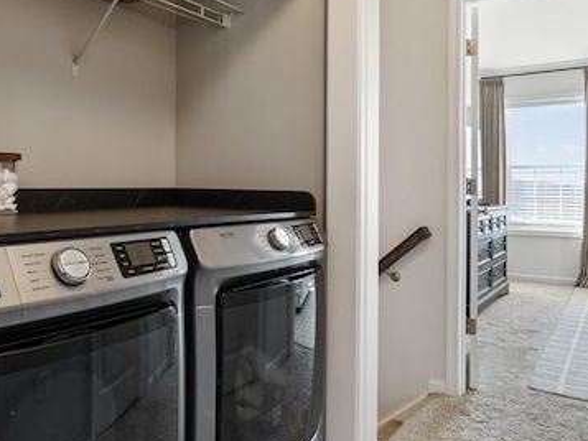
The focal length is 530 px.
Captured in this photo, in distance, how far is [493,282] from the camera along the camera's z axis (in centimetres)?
497

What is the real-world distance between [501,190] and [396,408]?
414cm

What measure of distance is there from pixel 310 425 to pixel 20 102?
1.35 metres

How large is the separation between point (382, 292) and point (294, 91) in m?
1.44

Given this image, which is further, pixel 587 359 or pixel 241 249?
pixel 587 359

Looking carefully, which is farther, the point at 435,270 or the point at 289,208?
the point at 435,270

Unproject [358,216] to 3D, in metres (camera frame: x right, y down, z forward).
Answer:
(0.20, -0.02, 1.74)

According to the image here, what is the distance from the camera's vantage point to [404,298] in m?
2.87

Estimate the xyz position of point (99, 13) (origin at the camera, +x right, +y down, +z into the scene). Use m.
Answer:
(-0.70, -0.74, 1.82)

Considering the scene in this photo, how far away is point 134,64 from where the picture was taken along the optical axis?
196 cm

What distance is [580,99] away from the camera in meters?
6.02

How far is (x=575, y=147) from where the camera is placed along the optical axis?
613 centimetres

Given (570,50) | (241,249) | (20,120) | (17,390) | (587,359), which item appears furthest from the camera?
(570,50)

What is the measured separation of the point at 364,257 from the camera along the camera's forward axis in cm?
179

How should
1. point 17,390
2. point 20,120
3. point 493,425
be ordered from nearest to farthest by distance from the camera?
point 17,390
point 20,120
point 493,425

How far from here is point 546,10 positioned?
4.17 meters

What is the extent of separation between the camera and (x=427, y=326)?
2.82 meters

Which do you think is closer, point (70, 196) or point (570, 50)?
point (70, 196)

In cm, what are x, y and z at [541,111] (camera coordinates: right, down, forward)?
(284, -128, 628)

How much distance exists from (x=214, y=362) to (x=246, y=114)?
1.01 metres

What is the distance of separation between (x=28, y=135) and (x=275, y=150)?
830 mm

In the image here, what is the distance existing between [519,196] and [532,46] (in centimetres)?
189

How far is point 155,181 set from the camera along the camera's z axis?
207 centimetres
